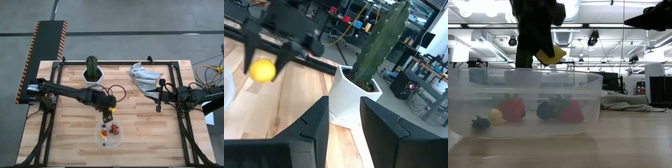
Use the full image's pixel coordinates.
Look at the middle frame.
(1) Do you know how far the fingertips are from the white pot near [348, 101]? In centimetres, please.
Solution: 34.2
